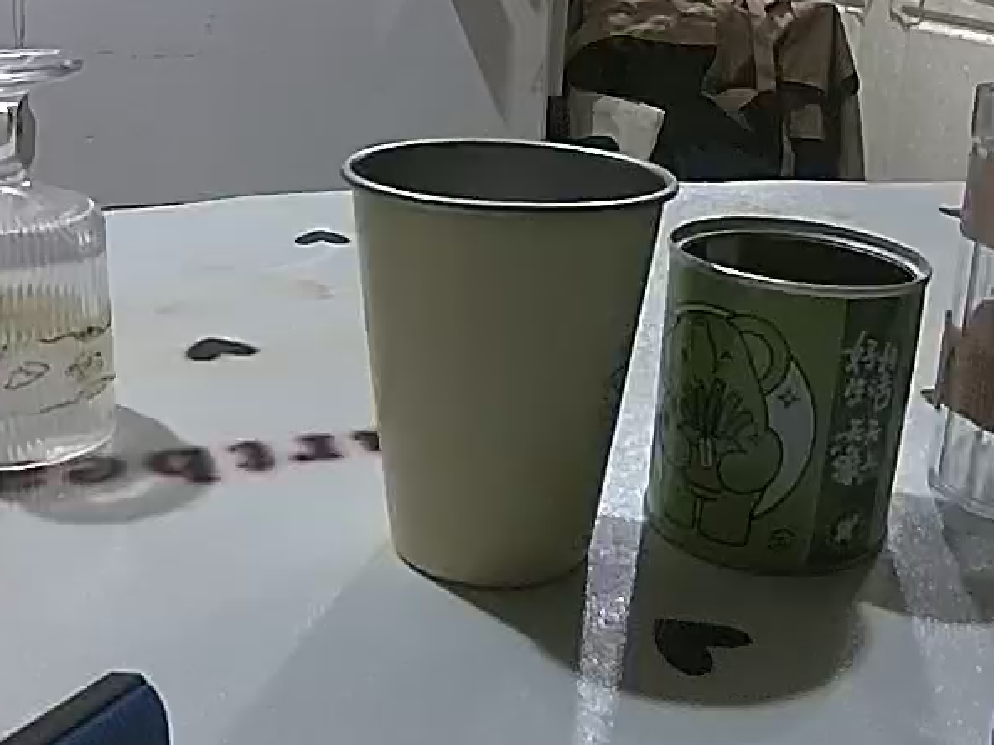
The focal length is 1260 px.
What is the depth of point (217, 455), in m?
0.378
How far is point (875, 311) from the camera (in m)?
0.310
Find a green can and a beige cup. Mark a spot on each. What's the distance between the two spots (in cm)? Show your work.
Green can: at (793, 324), depth ≈ 30.9 cm
Beige cup: at (503, 255), depth ≈ 27.5 cm
Difference across the image ≈ 7.1 cm
Depth difference = 30.9 - 27.5 = 3.4 cm
Straight-line distance = sqrt(difference across the image^2 + depth difference^2) = sqrt(7.1^2 + 3.4^2) = 7.9 cm
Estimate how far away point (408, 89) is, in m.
1.295
